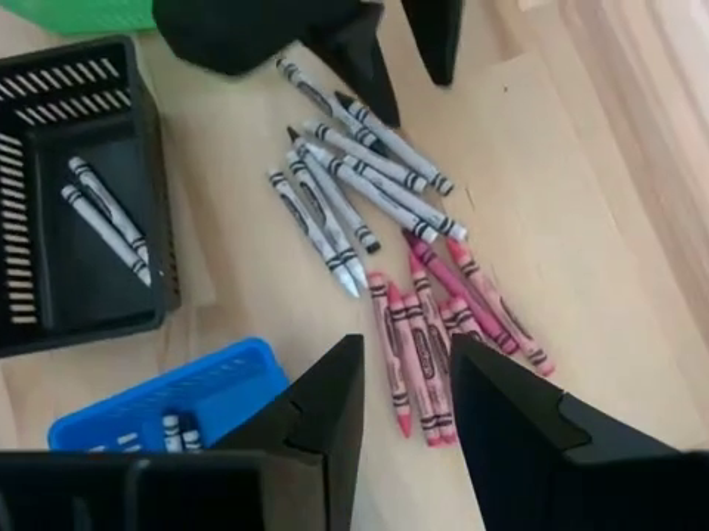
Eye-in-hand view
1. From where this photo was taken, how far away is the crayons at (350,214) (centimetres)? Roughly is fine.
27 cm
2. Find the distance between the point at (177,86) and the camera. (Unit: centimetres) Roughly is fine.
30 cm
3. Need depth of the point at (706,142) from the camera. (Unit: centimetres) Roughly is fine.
27 cm
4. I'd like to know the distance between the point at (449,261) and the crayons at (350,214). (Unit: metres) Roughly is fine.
0.06 m
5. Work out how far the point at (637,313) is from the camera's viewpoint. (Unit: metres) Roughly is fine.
0.26 m
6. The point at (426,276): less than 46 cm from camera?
yes
